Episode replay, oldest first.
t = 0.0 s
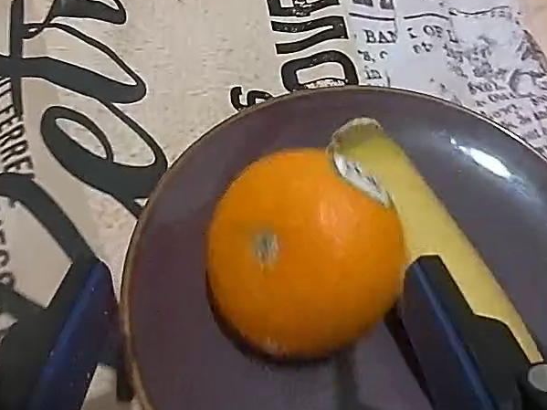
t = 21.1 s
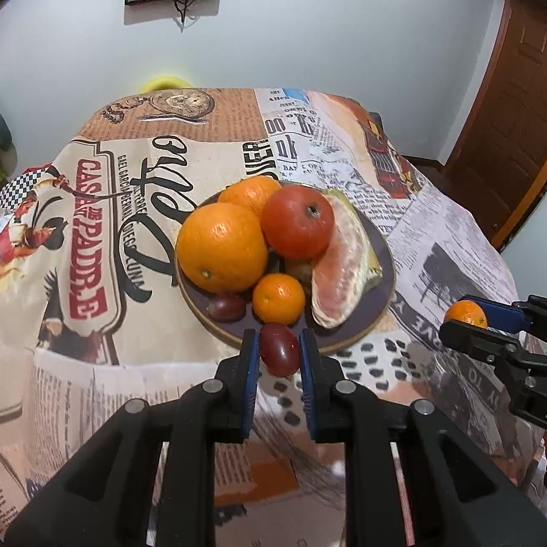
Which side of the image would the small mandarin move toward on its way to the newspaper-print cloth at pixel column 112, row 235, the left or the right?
left

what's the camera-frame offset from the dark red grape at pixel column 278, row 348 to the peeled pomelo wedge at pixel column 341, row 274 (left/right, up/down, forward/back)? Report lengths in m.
0.043 right; 0.034 up; 0.055 forward

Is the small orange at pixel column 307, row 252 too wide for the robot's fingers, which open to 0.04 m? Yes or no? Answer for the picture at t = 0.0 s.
Yes.

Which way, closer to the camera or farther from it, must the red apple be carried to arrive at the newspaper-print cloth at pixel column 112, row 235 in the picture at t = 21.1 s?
farther

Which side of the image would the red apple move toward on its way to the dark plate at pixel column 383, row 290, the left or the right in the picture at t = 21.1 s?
right

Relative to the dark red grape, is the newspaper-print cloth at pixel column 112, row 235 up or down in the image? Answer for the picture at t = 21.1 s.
up

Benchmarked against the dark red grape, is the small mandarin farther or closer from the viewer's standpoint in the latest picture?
farther

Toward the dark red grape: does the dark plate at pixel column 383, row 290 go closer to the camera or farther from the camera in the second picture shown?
closer

